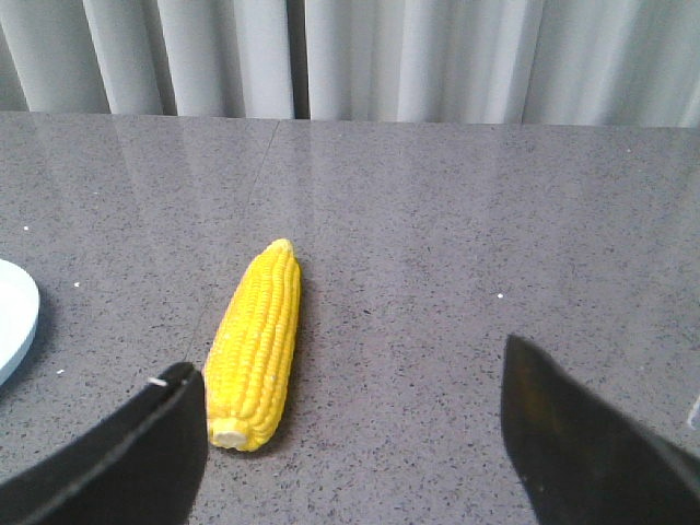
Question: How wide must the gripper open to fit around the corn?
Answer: 0.048 m

